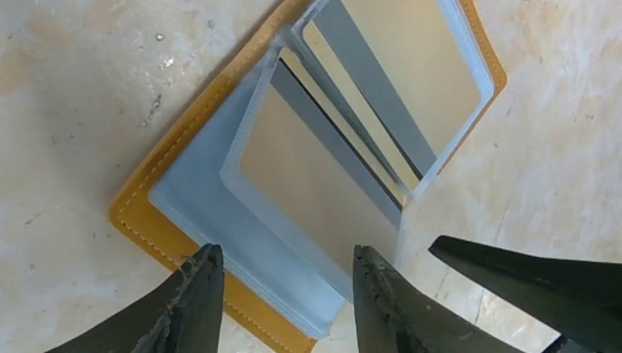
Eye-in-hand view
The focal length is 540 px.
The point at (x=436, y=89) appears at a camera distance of 223 mm.
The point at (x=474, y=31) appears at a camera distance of 237 mm.
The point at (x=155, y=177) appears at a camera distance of 163 mm.
